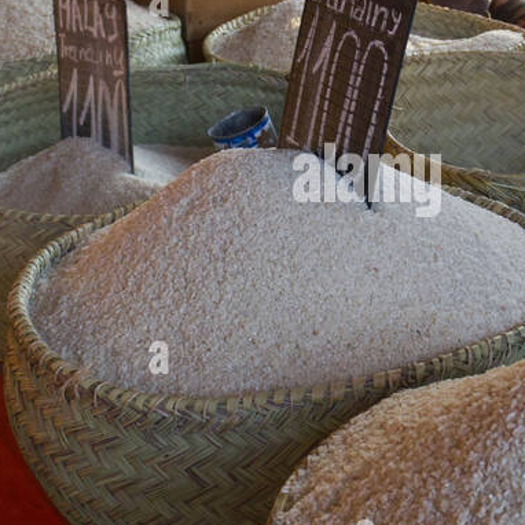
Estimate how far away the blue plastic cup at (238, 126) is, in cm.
126.5
